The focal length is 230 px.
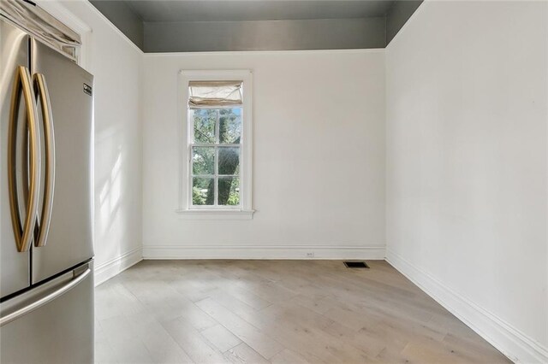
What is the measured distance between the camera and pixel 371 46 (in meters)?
2.96

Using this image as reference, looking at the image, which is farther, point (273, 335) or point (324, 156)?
point (324, 156)

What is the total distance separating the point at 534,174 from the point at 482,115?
52cm

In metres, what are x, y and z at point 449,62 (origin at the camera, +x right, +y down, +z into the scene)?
(1.42, -0.96, 1.87)

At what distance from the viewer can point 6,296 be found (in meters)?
0.83

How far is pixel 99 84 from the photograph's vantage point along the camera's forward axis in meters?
2.31

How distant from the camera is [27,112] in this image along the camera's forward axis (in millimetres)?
871

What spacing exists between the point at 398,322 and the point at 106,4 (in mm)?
3961

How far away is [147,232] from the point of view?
3.03 metres

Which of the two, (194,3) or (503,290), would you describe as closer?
(503,290)

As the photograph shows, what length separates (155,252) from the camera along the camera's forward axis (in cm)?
301

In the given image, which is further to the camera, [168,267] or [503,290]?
[168,267]

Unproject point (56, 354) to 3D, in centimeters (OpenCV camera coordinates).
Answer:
(-94, 75, 100)

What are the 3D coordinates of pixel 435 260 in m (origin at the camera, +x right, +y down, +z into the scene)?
(1.42, 0.69, 2.04)

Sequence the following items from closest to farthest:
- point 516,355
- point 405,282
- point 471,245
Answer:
point 516,355 → point 471,245 → point 405,282

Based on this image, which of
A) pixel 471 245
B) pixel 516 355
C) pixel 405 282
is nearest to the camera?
pixel 516 355

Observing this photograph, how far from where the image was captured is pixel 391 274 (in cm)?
250

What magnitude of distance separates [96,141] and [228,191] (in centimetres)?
149

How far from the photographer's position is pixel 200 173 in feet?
10.2

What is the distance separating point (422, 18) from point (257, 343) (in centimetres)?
309

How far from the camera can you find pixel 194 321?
167 centimetres

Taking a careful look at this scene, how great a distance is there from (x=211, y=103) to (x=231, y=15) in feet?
3.65

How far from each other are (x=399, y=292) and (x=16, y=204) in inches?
103
